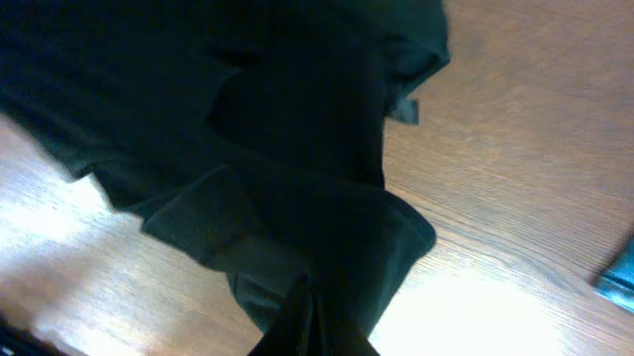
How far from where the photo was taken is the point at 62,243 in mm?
374

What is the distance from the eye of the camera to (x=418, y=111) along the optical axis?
273 mm

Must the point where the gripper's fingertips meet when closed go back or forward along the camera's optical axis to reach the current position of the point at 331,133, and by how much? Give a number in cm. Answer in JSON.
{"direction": "forward", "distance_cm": 18.8}

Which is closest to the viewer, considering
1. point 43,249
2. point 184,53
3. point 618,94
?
point 618,94

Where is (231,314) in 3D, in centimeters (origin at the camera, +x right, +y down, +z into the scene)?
(-8.7, 14.5, 33.7)

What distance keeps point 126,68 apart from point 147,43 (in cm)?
3.2

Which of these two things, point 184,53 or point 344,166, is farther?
point 184,53

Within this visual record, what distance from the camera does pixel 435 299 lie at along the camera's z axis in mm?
289

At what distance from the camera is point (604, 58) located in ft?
0.79

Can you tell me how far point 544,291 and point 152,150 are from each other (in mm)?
368

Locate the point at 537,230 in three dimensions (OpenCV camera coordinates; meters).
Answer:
(0.185, 0.044, 0.264)

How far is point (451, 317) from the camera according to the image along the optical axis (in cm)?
28.8

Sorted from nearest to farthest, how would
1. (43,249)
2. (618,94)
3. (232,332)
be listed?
(618,94) < (232,332) < (43,249)

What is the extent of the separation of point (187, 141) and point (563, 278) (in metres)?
0.35

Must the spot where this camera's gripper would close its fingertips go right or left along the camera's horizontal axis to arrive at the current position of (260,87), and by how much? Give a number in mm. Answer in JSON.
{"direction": "left", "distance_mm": 50}

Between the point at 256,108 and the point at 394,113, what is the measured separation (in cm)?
12.5

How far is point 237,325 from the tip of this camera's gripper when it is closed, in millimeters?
283

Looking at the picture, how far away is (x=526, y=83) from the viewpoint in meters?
0.25

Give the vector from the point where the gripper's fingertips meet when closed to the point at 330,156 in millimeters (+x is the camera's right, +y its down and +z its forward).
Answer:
(15, -53, 188)

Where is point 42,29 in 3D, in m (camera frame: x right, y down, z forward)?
(-0.268, -0.146, 0.314)

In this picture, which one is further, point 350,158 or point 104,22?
point 104,22

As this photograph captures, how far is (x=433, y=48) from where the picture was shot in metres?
0.26

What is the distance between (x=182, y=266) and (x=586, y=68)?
40.4 cm

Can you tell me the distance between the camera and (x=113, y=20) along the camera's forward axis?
1.021 ft

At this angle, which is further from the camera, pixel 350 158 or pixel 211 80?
pixel 211 80

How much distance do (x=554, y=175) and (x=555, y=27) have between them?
0.12 m

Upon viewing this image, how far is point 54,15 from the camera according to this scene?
1.035ft
